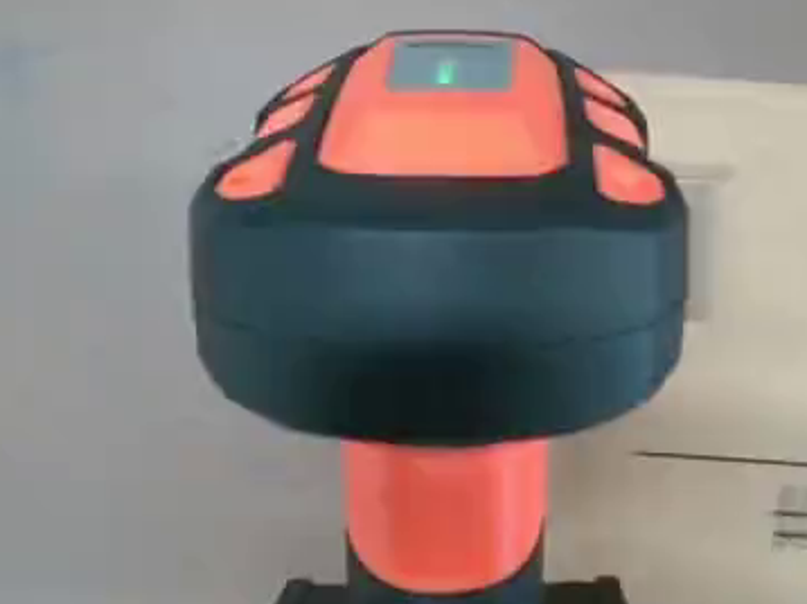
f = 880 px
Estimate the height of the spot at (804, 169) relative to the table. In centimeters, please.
23.8 centimeters.
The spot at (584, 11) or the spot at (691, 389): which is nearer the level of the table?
The spot at (584, 11).
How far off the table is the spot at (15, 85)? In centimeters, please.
0.0 centimeters.
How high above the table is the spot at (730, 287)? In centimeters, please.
23.8 centimeters.
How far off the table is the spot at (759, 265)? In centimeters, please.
23.8 centimeters.
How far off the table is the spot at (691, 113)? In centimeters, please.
23.7 centimeters.
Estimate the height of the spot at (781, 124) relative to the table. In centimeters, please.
23.7 centimeters.
